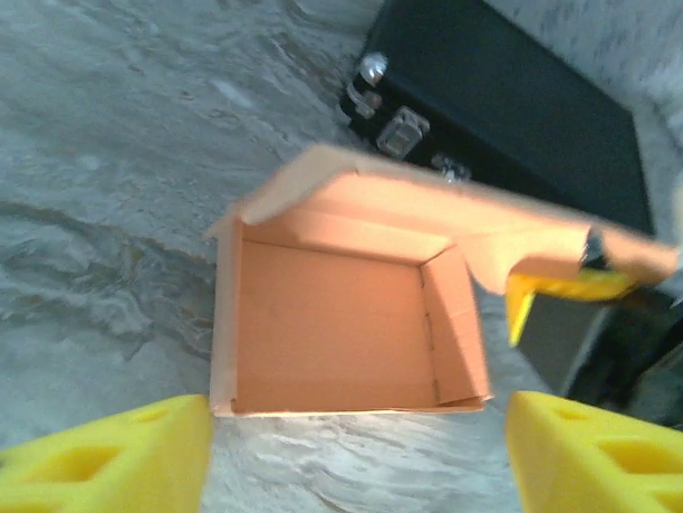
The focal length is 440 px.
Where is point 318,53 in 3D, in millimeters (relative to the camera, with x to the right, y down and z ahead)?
(-20, -178, 382)

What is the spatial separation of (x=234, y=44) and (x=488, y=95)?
8.08 inches

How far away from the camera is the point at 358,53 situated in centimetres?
40.9

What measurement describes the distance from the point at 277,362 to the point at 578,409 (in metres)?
0.184

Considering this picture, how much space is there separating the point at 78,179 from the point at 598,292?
0.278 m

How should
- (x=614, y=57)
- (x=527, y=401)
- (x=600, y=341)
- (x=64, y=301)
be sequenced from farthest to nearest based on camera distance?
1. (x=614, y=57)
2. (x=64, y=301)
3. (x=600, y=341)
4. (x=527, y=401)

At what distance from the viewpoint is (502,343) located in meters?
0.328

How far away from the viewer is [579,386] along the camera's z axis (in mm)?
203

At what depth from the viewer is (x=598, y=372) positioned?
196 millimetres

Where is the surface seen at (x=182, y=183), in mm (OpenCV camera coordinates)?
(-98, -45, 270)

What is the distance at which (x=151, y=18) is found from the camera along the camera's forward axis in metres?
0.317

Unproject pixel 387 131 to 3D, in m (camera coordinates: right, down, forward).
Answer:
(0.035, -0.094, 0.330)

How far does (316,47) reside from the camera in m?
0.384

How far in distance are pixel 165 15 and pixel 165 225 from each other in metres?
0.178

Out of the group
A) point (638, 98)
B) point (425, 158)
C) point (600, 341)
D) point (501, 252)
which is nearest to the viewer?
point (600, 341)

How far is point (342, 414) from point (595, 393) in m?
0.129

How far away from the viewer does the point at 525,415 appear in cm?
8.3

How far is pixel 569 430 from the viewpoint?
70mm

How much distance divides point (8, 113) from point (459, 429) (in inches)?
12.75

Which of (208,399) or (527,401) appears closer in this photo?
(527,401)

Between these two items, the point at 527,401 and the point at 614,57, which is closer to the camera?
the point at 527,401

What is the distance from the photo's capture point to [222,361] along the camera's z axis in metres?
0.200
